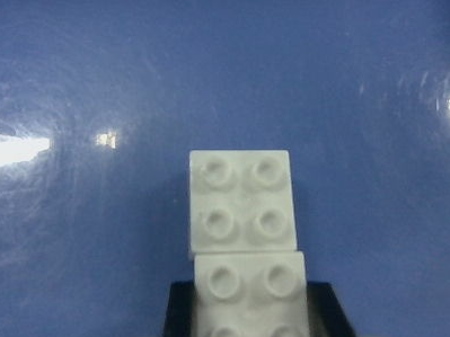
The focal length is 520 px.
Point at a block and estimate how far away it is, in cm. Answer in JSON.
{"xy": [240, 188], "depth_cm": 16.1}
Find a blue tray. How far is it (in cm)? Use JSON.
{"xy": [70, 21], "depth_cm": 20.4}
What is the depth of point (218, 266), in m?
0.15
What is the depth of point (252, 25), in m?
0.21
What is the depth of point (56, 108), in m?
0.19
